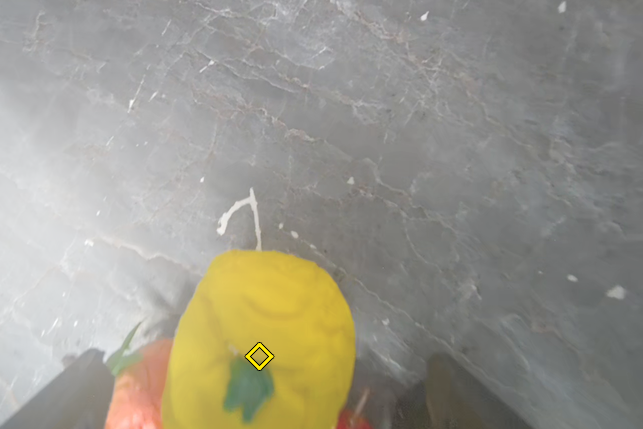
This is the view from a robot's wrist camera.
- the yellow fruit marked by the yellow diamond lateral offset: left by 0.003m
